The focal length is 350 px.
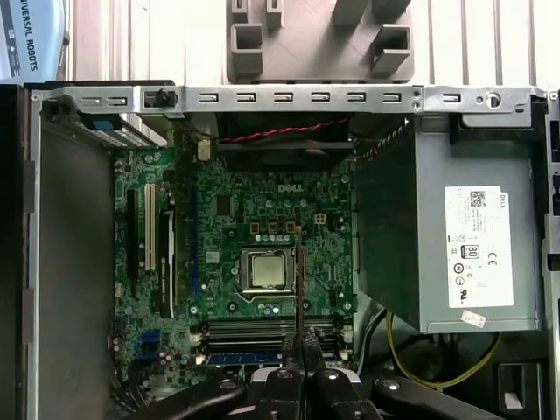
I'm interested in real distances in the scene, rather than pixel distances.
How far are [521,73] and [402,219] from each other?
0.28 m

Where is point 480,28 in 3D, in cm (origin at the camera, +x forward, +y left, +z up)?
(38.8, -22.9, 21.1)

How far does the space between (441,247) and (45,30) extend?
0.40 meters

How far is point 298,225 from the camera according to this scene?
362 mm

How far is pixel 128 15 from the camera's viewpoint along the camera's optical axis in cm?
37.7

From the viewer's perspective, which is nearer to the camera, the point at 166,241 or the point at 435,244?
the point at 435,244

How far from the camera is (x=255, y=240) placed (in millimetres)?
357

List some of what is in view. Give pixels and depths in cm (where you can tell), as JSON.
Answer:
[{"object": "processor socket", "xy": [265, 270], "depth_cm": 35.4}, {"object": "ram", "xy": [299, 279]}, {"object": "blue strip", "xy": [244, 356], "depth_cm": 34.6}]

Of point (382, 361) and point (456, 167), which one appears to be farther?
point (382, 361)

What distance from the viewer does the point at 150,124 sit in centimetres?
26.9

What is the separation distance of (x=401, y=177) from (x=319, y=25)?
0.738 ft

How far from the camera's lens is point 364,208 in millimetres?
344

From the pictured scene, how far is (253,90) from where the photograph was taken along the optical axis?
0.20 meters

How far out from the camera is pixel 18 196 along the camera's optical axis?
20.0 centimetres

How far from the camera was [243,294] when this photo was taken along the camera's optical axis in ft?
1.17

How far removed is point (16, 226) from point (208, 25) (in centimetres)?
29.0

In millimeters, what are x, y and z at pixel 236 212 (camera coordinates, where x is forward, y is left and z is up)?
(360, 44, 3)

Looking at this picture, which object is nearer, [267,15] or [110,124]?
[110,124]
